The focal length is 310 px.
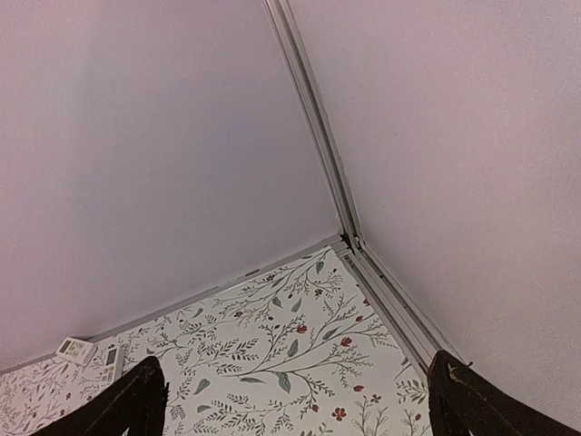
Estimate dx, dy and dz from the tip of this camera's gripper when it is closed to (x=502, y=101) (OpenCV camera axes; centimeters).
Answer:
(12.2, -12.0, 5.1)

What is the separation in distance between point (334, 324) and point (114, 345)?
1.480 ft

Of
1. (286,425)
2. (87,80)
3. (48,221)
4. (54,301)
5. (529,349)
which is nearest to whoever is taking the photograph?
(529,349)

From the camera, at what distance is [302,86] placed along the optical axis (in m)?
0.48

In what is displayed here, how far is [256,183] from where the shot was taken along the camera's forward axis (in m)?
0.54

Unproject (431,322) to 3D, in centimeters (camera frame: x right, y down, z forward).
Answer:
(18.5, 14.0, 36.5)

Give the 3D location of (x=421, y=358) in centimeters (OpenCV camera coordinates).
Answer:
(15.8, 17.2, 32.8)

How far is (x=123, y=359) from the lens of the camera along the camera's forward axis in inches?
19.20

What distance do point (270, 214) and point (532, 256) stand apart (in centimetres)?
45.9

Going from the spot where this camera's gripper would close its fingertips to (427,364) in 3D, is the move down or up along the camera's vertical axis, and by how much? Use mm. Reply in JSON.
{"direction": "down", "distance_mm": 124}

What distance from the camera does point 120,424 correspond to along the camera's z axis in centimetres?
6.2

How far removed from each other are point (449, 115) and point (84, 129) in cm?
52.1

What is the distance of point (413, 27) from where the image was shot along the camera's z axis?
7.37 inches

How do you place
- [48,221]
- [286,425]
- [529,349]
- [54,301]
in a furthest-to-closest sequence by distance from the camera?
[54,301] → [48,221] → [286,425] → [529,349]

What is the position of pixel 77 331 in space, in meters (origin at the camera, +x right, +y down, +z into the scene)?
(-0.505, 0.272, 0.576)

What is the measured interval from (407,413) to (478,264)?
7.24 inches

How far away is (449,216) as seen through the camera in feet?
0.82

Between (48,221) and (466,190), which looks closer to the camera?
(466,190)

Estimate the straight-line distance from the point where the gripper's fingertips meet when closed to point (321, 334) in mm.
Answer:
343

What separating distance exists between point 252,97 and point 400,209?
29.6 cm

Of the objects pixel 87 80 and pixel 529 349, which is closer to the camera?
pixel 529 349

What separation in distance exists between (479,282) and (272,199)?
1.301 feet

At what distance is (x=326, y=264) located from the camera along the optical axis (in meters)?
0.54

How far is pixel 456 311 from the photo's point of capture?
29.0cm

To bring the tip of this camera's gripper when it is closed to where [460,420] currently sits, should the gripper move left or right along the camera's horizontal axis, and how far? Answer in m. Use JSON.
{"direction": "right", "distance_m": 0.051}

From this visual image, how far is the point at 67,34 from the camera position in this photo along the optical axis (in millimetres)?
352

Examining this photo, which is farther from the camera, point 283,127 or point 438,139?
point 283,127
